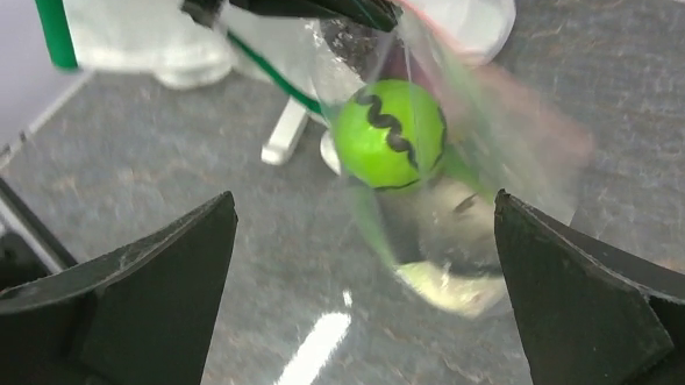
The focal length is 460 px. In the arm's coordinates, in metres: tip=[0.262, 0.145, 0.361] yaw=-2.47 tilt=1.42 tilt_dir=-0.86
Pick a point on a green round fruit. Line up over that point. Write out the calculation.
Green round fruit: at (389, 129)
Spot straight below the gripper: (442, 346)
Error right in the image ≈ -0.009 m
Error up in the image ≈ 0.101 m
Image right, in the arm's axes = (cos(yaw), sin(yaw)) = (cos(-2.47), sin(-2.47)) = (-0.783, -0.622)
Image up, in the arm's axes = (-sin(yaw), cos(yaw)) = (0.622, -0.783)
Move = error right × image right + error up × image up = -0.009 × (-0.783, -0.622) + 0.101 × (0.622, -0.783) = (0.070, -0.073) m
Target = tip + move = (0.262, 0.145) + (0.070, -0.073) = (0.332, 0.072) m
Distance to move = √(0.070² + (-0.073)²) = 0.101 m
Lined up already (within 0.02 m)? 0.101 ≥ 0.02, so no
